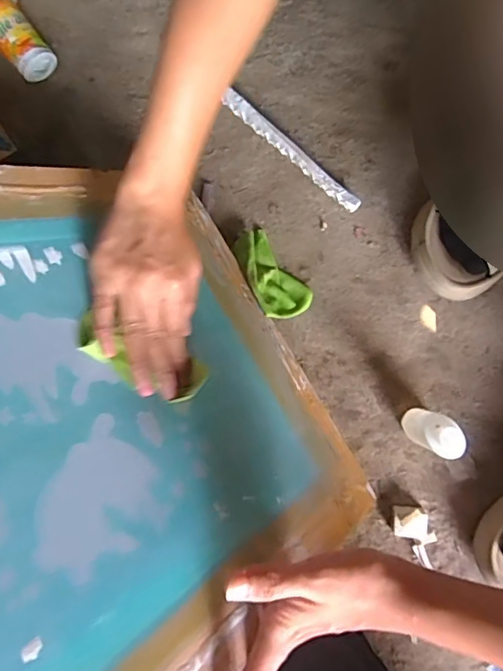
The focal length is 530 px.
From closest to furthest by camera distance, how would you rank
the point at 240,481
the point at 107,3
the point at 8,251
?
1. the point at 8,251
2. the point at 240,481
3. the point at 107,3

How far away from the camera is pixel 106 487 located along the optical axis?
342 millimetres

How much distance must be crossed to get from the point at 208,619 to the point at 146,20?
0.61 m

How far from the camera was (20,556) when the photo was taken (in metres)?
0.29

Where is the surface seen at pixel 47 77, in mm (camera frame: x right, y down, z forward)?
(-234, -296, 588)

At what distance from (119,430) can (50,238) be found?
0.15 meters

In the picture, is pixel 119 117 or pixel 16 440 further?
pixel 119 117

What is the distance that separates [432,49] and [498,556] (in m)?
0.53

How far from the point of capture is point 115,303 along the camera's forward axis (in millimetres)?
393

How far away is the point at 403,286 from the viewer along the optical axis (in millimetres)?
551

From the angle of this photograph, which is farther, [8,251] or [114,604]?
[8,251]

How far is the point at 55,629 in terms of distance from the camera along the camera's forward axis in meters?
0.29

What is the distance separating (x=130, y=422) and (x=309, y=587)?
15.5 cm

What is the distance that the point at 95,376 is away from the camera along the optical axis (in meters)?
0.38

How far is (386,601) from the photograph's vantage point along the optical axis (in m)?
0.31

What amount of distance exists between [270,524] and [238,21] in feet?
1.13

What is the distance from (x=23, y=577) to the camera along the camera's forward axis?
0.29 m

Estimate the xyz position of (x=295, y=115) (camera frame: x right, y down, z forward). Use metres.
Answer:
(0.050, -0.250, 0.579)

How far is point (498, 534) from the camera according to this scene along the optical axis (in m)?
0.49

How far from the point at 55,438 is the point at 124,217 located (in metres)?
0.17

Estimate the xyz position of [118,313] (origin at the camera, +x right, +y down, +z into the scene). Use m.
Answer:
(-0.098, -0.018, 0.396)

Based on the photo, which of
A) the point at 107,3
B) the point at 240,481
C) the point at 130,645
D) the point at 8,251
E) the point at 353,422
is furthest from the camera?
the point at 107,3
